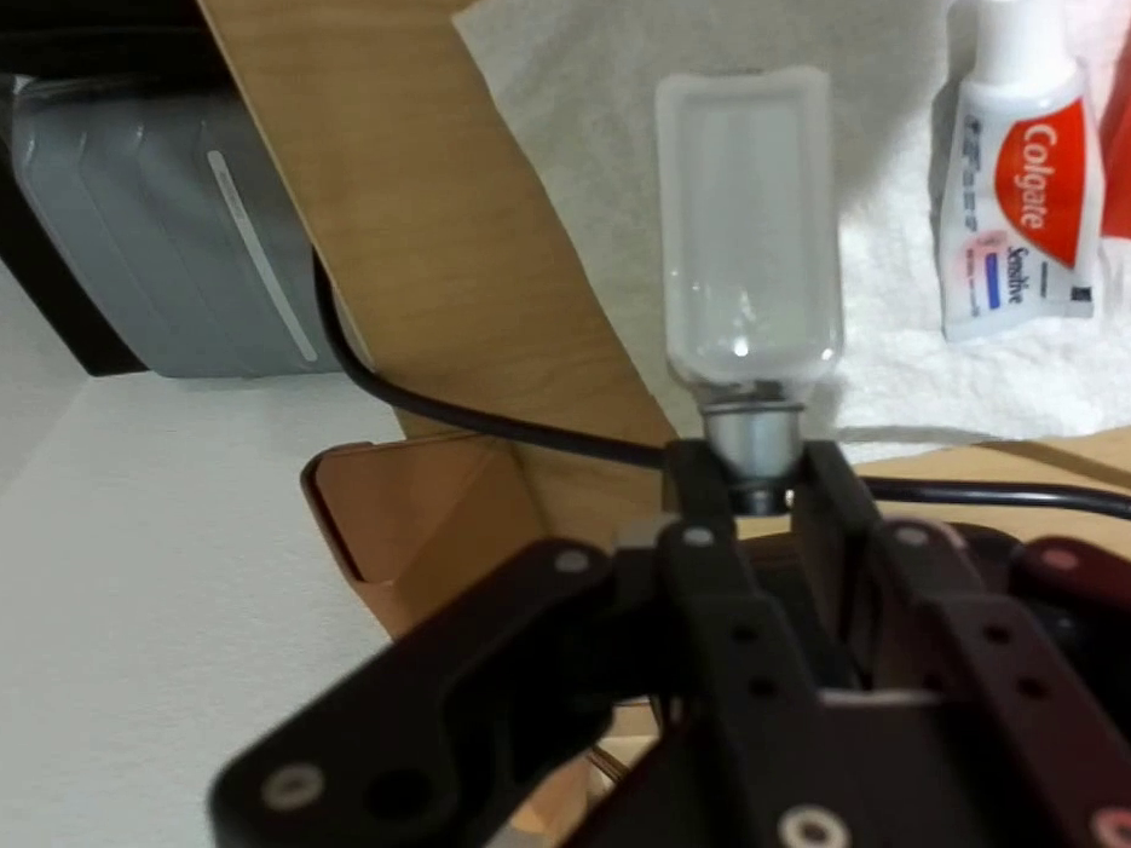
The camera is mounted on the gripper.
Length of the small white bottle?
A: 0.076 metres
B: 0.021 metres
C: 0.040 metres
A
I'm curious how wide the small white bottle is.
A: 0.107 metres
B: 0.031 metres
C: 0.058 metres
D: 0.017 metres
B
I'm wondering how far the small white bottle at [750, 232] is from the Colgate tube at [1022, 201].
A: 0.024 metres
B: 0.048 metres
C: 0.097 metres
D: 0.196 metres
C
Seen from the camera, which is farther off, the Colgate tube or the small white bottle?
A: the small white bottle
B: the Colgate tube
B
